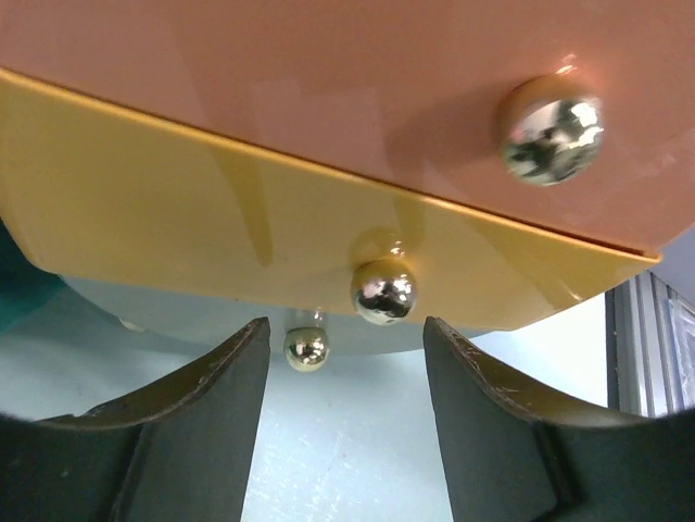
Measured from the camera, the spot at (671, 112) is 9.6 cm away.
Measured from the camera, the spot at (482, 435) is 8.0 cm away.
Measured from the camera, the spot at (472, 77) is 8.6 cm away.
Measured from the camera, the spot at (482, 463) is 8.0 cm away.
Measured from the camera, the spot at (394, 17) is 7.5 cm away.
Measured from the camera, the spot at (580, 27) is 7.8 cm away.
